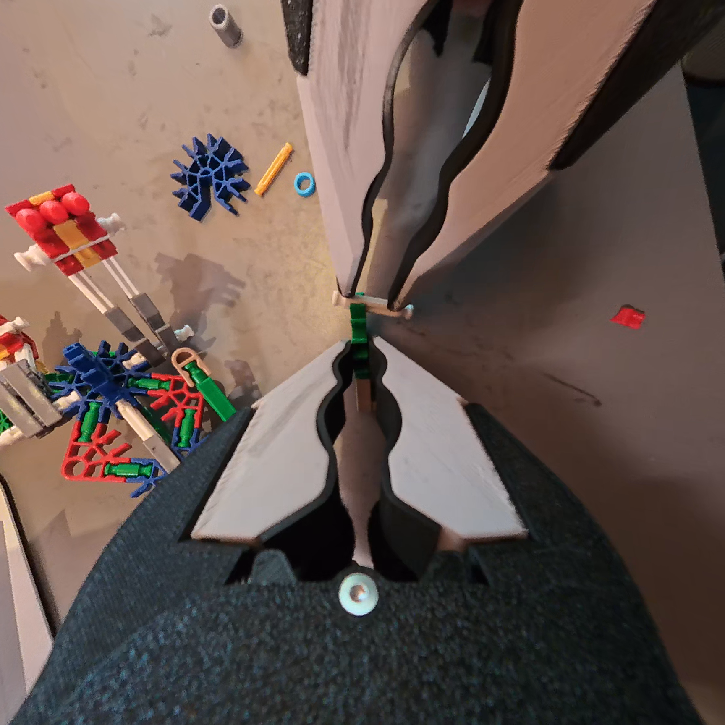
**please estimate depth for the point at (197, 501)
Answer in centimeters. Tell me briefly.**
Estimated at 6.8 centimeters.

**Which of the point at (456, 496) and the point at (630, 551) is at the greater distance from the camera? Answer in a sentence.**
I think the point at (630, 551).

**How far off is the point at (12, 170) from whoever took this picture? Answer in centimeters. Tell me briefly.**
Maybe 19.3 centimeters.

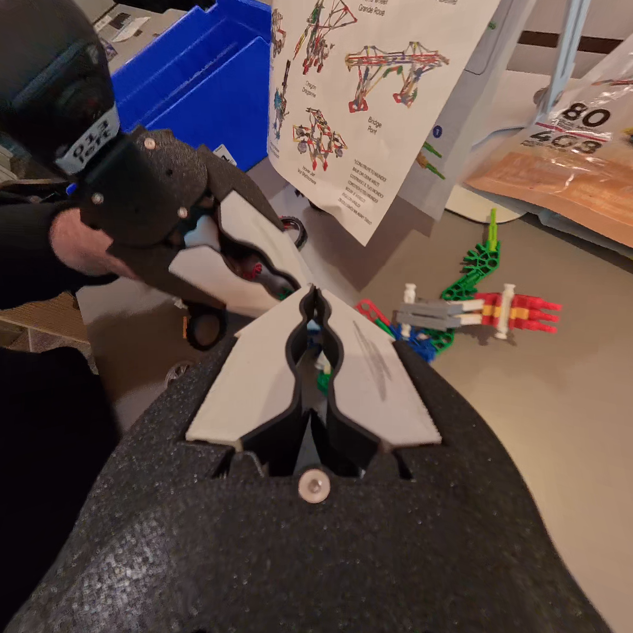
**please estimate depth for the point at (263, 207)
Answer in centimeters. Tell me briefly.**
Estimated at 17.2 centimeters.

**Which of the point at (510, 344) and the point at (27, 400) is at the greater distance from the camera? Answer in a sentence.**
I think the point at (27, 400).

**How far off is the point at (582, 6) from whoever took this picture? Answer in centimeters. Tell me briefly.**
Maybe 15.6 centimeters.

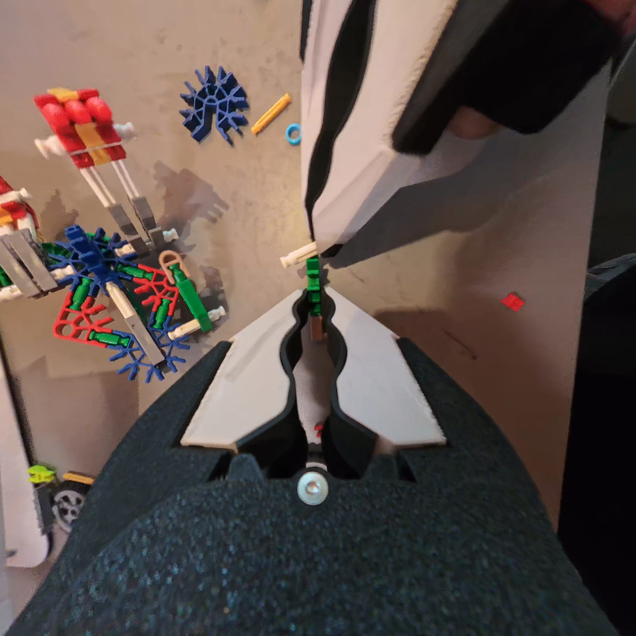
**please estimate depth for the point at (111, 50)
Answer in centimeters. Tell me briefly.**
Estimated at 15.2 centimeters.

**Which of the point at (334, 317) and the point at (15, 374) is at the greater distance from the camera? Answer in a sentence.**
I think the point at (15, 374).

**How far off is the point at (247, 135) from whoever took this picture? Answer in centimeters. Tell me briefly.**
Maybe 14.8 centimeters.

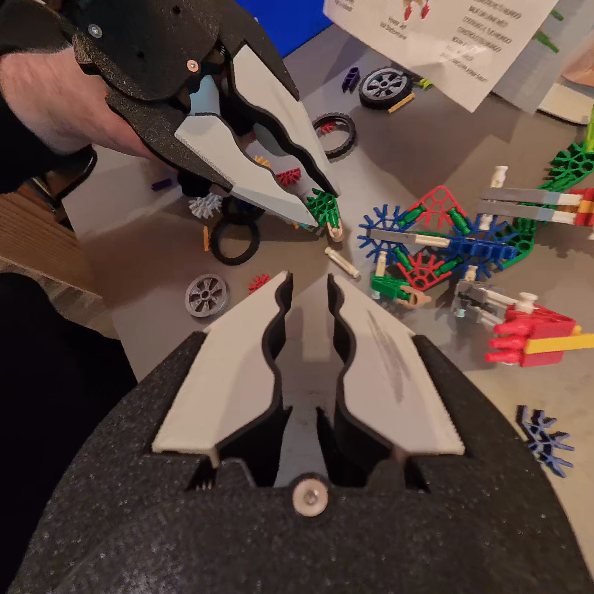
**please estimate depth for the point at (19, 23)
Answer in centimeters. Tell me briefly.**
Estimated at 37.1 centimeters.

**Which of the point at (191, 295) and the point at (54, 293) is at the greater distance from the camera? Answer in a sentence.**
I think the point at (54, 293).

**How far off is the point at (568, 320) from whoever took this picture? Answer in centimeters. Tell me briefly.**
Maybe 11.4 centimeters.

